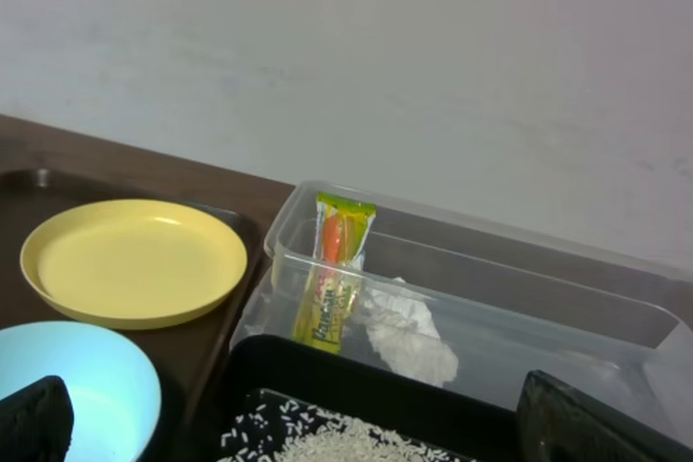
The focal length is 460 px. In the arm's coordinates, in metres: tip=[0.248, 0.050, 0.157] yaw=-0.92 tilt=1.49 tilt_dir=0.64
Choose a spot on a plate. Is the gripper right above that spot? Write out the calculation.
Plate: pixel (136, 263)
Spot straight below the gripper: below the image
Offset right in the image ≈ -0.114 m
Offset up in the image ≈ 0.281 m
Image right, in the arm's axes = (cos(yaw), sin(yaw)) = (cos(-0.92), sin(-0.92)) = (0.606, -0.796)
Image up, in the arm's axes = (-sin(yaw), cos(yaw)) = (0.796, 0.606)
Move = offset right × image right + offset up × image up = -0.114 × (0.606, -0.796) + 0.281 × (0.796, 0.606) = (0.155, 0.261) m
Target = tip + move = (0.248, 0.050) + (0.155, 0.261) = (0.403, 0.311) m
Length of the move = √(0.155² + 0.261²) = 0.304 m
Lined up (within 0.02 m)? 0.304 ≥ 0.02, so no
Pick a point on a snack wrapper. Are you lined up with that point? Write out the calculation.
Snack wrapper: pixel (347, 215)
Spot straight below the gripper: below the image
Offset right in the image ≈ 0.056 m
Offset up in the image ≈ 0.254 m
Image right, in the arm's axes = (cos(yaw), sin(yaw)) = (cos(-0.92), sin(-0.92)) = (0.606, -0.796)
Image up, in the arm's axes = (-sin(yaw), cos(yaw)) = (0.796, 0.606)
Move = offset right × image right + offset up × image up = 0.056 × (0.606, -0.796) + 0.254 × (0.796, 0.606) = (0.236, 0.109) m
Target = tip + move = (0.248, 0.050) + (0.236, 0.109) = (0.484, 0.159) m
Length of the move = √(0.236² + 0.109²) = 0.260 m
Lined up (within 0.02 m)? 0.260 ≥ 0.02, so no
